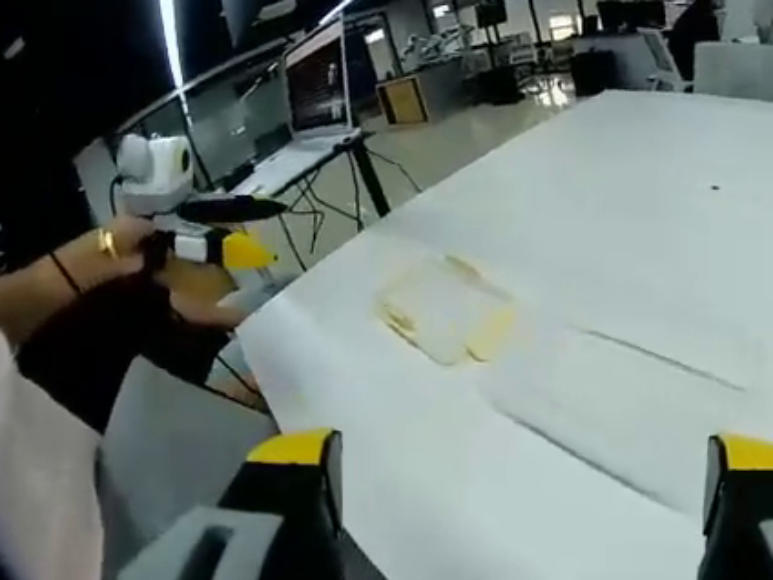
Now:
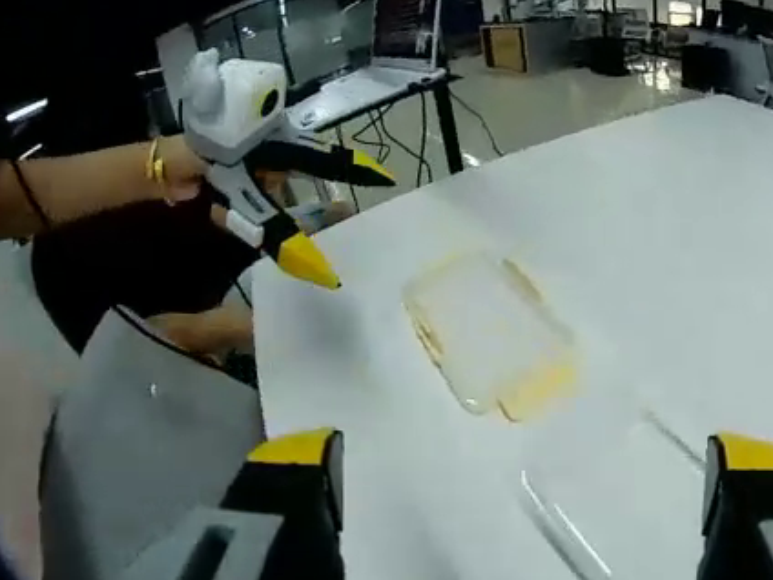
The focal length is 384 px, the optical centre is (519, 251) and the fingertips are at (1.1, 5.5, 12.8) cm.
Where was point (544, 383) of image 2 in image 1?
[498, 331]
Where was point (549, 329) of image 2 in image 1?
[492, 294]
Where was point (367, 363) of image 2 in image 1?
[356, 361]
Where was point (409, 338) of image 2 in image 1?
[385, 332]
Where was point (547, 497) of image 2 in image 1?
[519, 404]
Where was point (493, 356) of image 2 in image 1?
[455, 323]
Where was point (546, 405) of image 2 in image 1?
[504, 345]
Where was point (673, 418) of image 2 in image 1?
[612, 329]
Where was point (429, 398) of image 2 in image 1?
[410, 366]
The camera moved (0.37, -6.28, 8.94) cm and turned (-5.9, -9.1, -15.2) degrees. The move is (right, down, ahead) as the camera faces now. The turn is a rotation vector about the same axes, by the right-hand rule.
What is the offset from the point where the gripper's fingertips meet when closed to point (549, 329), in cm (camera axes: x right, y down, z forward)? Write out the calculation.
In image 1: (492, 294)
Lens distortion: small
Corrected for the turn = (492, 294) rotated by (5.9, 9.1, 15.2) degrees = (547, 254)
Shift in y = 254 - 329 = -75 px
Pixels from centre = 254 - 251 = 3 px
Depth = (focal length × move down - pixels from centre × move ahead) / shift = (384 × (-6.28) - 3 × 8.94) / (-75) = (-2411.52 - 26.82) / (-75) = -2438.34 / (-75) = 32.5 cm
Right of the camera = (x - centre x) × depth / focal length = (549 - 519) × 32.5 / 384 = 2.5 cm
Down from the camera = (y - centre y) × depth / focal length = (329 - 251) × 32.5 / 384 = 6.6 cm
Offset = (right, down, depth) - fingertips = (2.5, 6.6, 32.5) - (1.1, 5.5, 12.8) = (1.4, 1.1, 19.7) cm
Would closing now pinch that exact spot? no
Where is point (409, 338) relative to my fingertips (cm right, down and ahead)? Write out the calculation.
In image 1: (385, 332)
Lens distortion: small
Corrected for the turn = (385, 332) rotated by (5.9, 9.1, 15.2) degrees = (441, 261)
Shift in y = 261 - 338 = -77 px
Pixels from centre = 261 - 251 = 10 px
Depth = (focal length × move down - pixels from centre × move ahead) / shift = (384 × (-6.28) - 10 × 8.94) / (-77) = (-2411.52 - 89.4) / (-77) = -2500.92 / (-77) = 32.5 cm
Right of the camera ≈ -9.8 cm
Down from the camera ≈ 7.7 cm
Offset = (right, down, depth) - fingertips = (-9.8, 7.7, 32.5) - (1.1, 5.5, 12.8) = (-10.9, 2.2, 19.7) cm
Would closing now pinch that exact spot? no
